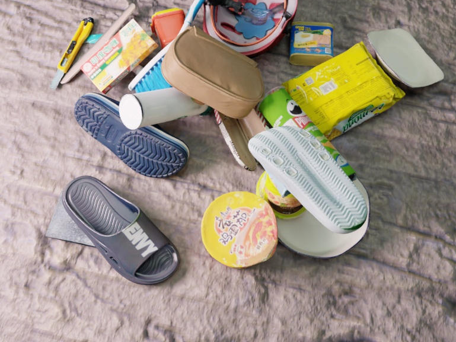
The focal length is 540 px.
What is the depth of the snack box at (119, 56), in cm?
115.8
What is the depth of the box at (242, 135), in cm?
111.6
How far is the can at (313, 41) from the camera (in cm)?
122.0
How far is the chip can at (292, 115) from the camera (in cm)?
106.7
